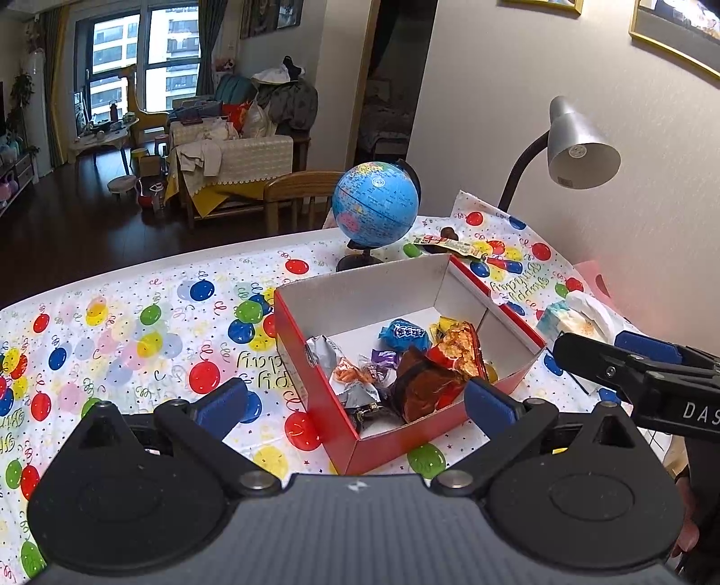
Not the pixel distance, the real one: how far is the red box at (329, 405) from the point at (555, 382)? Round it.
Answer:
My estimate is 39 cm.
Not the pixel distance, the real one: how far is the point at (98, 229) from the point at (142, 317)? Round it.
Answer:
My estimate is 222 cm.
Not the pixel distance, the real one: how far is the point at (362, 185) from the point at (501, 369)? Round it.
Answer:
My estimate is 34 cm.
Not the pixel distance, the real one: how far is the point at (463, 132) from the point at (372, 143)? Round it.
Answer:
My estimate is 252 cm.
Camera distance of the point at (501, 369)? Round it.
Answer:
About 46 cm.
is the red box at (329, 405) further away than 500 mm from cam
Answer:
no
